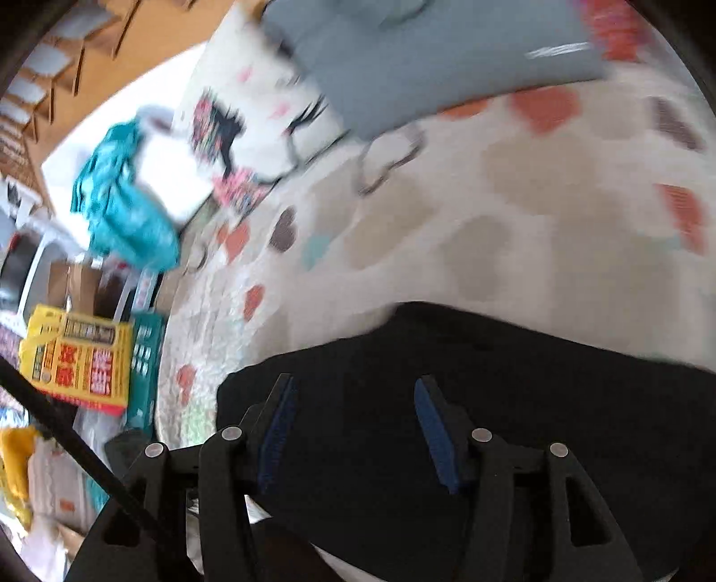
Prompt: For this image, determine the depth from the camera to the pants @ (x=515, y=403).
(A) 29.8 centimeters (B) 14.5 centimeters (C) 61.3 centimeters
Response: B

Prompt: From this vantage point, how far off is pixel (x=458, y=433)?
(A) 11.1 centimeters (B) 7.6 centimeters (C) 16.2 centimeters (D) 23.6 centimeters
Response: B

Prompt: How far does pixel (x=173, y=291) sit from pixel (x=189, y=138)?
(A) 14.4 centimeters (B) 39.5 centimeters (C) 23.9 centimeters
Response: B

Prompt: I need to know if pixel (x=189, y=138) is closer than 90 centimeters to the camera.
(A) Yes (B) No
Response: A

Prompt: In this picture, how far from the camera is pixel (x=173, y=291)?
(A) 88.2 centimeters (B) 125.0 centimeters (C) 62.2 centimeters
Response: C

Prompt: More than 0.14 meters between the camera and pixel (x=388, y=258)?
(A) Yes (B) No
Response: A

